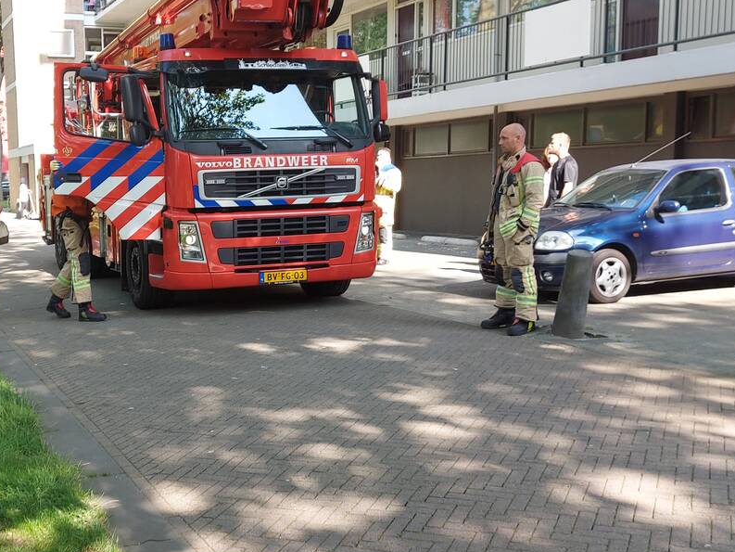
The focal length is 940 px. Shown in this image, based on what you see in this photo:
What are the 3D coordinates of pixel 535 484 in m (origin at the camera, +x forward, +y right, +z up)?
(4.61, 0.82, -1.02)

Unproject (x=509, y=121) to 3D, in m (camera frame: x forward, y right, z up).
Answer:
(20.00, 2.99, 3.26)

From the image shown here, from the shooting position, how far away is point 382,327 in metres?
9.23

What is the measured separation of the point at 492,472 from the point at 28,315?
7272mm

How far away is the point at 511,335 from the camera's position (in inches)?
338

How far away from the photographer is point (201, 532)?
4062 millimetres

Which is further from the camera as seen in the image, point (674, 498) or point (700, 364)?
point (700, 364)

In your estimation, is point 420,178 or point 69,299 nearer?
point 69,299

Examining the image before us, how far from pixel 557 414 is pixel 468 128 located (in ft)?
53.4

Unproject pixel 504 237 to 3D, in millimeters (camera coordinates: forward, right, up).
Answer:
(8593, 1243, 344)

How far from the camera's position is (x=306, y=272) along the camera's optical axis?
10.1m

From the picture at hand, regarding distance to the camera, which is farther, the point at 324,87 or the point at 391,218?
the point at 391,218

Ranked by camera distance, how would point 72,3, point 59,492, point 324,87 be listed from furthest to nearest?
point 72,3 > point 324,87 > point 59,492

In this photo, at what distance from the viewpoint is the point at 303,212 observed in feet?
32.6

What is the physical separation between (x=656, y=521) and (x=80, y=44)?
45.9 metres

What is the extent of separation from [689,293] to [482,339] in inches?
163

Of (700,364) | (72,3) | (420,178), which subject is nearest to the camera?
(700,364)

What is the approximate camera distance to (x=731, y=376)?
6.95 meters

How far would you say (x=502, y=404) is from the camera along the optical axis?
20.0 feet

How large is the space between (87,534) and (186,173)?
19.6ft

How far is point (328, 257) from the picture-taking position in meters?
10.2

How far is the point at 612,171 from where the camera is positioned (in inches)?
468

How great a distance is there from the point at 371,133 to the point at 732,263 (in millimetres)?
4521
